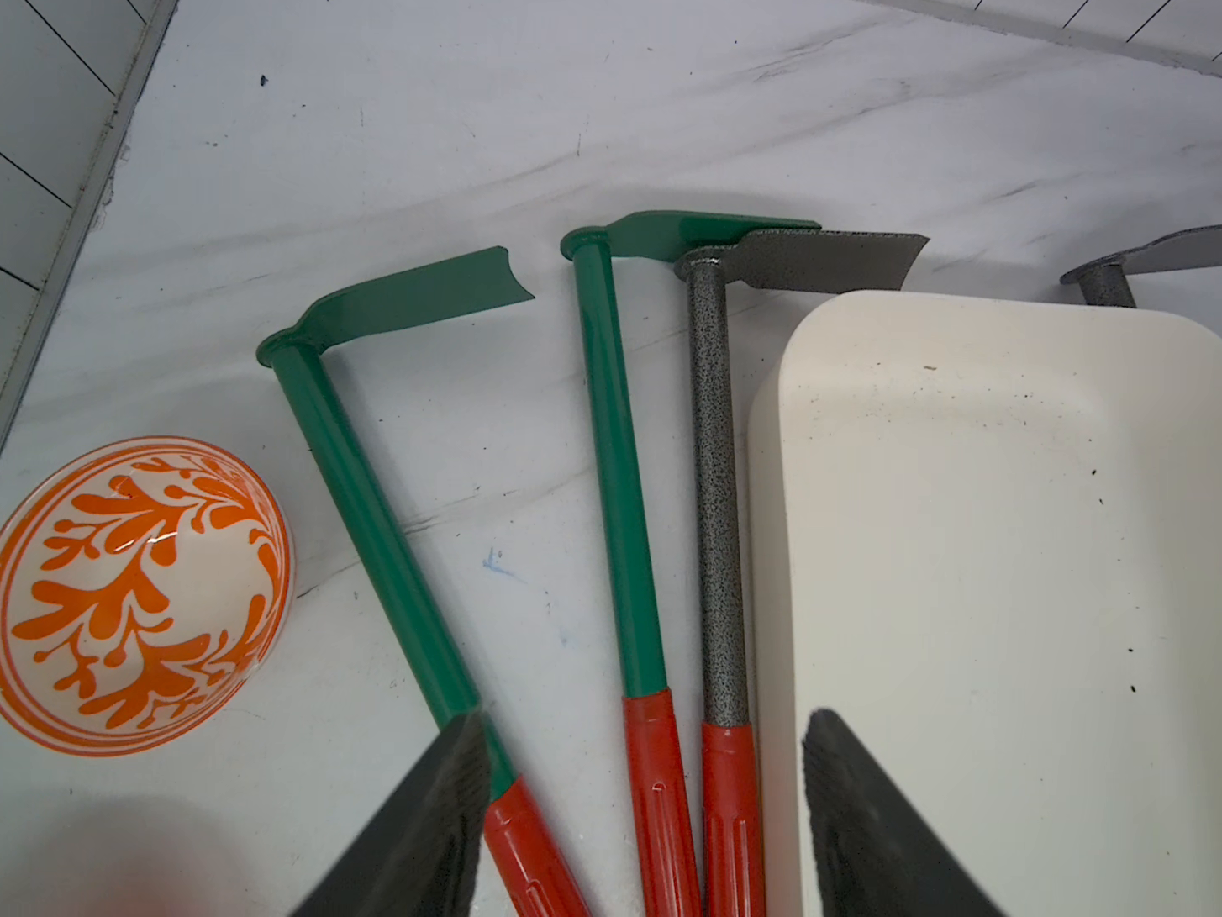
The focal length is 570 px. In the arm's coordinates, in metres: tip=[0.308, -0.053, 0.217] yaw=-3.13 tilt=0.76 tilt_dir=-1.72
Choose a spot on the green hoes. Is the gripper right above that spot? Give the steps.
Green hoes: at (617, 476)
Going straight down, the gripper lands at: (562, 637)
Offset right in the image ≈ 0.025 m
Offset up in the image ≈ 0.074 m
Image right, in the arm's axes = (cos(yaw), sin(yaw)) = (cos(-3.13), sin(-3.13)) = (-1.000, -0.012)
Image up, in the arm's axes = (-sin(yaw), cos(yaw)) = (0.012, -1.000)
Move = offset right · image right + offset up · image up = 0.025 · (-1.000, -0.012) + 0.074 · (0.012, -1.000) = (-0.024, -0.074) m
Goal = tip + move = (0.308, -0.053) + (-0.024, -0.074) = (0.284, -0.127) m
Distance to move = √((-0.024)² + (-0.074)²) = 0.078 m
Lined up (within 0.02 m)? 0.078 ≥ 0.02, so no
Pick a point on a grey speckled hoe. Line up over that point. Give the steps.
Grey speckled hoe: at (718, 476)
Going straight down, the gripper lands at: (562, 637)
Offset right in the image ≈ 0.078 m
Offset up in the image ≈ 0.075 m
Image right, in the arm's axes = (cos(yaw), sin(yaw)) = (cos(-3.13), sin(-3.13)) = (-1.000, -0.012)
Image up, in the arm's axes = (-sin(yaw), cos(yaw)) = (0.012, -1.000)
Move = offset right · image right + offset up · image up = 0.078 · (-1.000, -0.012) + 0.075 · (0.012, -1.000) = (-0.077, -0.076) m
Goal = tip + move = (0.308, -0.053) + (-0.077, -0.076) = (0.231, -0.129) m
Distance to move = √((-0.077)² + (-0.076)²) = 0.108 m
Lined up before the move (within 0.02 m)? 0.108 ≥ 0.02, so no
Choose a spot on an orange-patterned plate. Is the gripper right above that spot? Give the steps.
Orange-patterned plate: at (128, 598)
Going straight down, the gripper lands at: (562, 637)
Offset right in the image ≈ -0.195 m
Offset up in the image ≈ 0.019 m
Image right, in the arm's axes = (cos(yaw), sin(yaw)) = (cos(-3.13), sin(-3.13)) = (-1.000, -0.012)
Image up, in the arm's axes = (-sin(yaw), cos(yaw)) = (0.012, -1.000)
Move = offset right · image right + offset up · image up = -0.195 · (-1.000, -0.012) + 0.019 · (0.012, -1.000) = (0.195, -0.017) m
Goal = tip + move = (0.308, -0.053) + (0.195, -0.017) = (0.503, -0.070) m
Distance to move = √(0.195² + (-0.017)²) = 0.196 m
Lined up (within 0.02 m)? 0.196 ≥ 0.02, so no
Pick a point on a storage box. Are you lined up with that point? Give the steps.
Storage box: at (1011, 564)
Going straight down, the gripper lands at: (562, 637)
Offset right in the image ≈ 0.253 m
Offset up in the image ≈ 0.034 m
Image right, in the arm's axes = (cos(yaw), sin(yaw)) = (cos(-3.13), sin(-3.13)) = (-1.000, -0.012)
Image up, in the arm's axes = (-sin(yaw), cos(yaw)) = (0.012, -1.000)
Move = offset right · image right + offset up · image up = 0.253 · (-1.000, -0.012) + 0.034 · (0.012, -1.000) = (-0.253, -0.037) m
Goal = tip + move = (0.308, -0.053) + (-0.253, -0.037) = (0.055, -0.090) m
Distance to move = √((-0.253)² + (-0.037)²) = 0.256 m
Lined up (within 0.02 m)? 0.256 ≥ 0.02, so no
